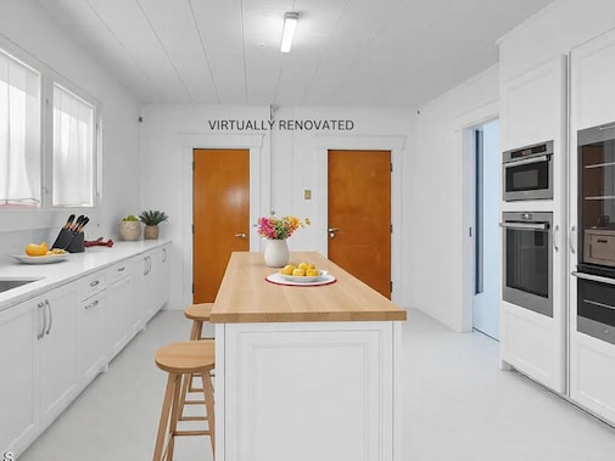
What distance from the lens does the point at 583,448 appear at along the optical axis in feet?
8.20

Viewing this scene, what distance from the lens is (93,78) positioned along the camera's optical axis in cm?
399

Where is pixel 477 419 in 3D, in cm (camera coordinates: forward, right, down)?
(280, 101, 112)

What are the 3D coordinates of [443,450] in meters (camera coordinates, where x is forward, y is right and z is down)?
(2.42, 0.70, 1.13)

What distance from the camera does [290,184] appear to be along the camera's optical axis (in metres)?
5.89

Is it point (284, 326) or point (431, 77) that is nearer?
point (284, 326)

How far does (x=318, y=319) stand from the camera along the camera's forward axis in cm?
166

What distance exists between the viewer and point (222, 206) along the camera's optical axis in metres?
5.77

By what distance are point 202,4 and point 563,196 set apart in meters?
2.63

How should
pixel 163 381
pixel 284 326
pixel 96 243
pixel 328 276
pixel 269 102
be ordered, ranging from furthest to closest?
pixel 269 102
pixel 96 243
pixel 163 381
pixel 328 276
pixel 284 326

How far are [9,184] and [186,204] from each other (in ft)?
9.62

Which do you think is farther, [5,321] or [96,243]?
[96,243]

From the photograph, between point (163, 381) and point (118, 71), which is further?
point (118, 71)

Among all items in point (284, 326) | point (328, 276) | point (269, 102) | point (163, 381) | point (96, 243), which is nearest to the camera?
point (284, 326)

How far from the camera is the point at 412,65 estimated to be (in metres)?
4.27

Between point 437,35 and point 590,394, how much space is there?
265cm

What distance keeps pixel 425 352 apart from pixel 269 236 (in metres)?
2.11

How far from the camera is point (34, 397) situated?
2155 mm

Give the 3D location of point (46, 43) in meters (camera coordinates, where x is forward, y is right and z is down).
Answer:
(3.13, -1.85, -1.33)

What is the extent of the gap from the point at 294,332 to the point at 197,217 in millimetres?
4296

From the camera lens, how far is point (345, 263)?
6.04 metres

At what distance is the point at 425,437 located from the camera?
8.39ft

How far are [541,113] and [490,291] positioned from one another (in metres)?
2.60
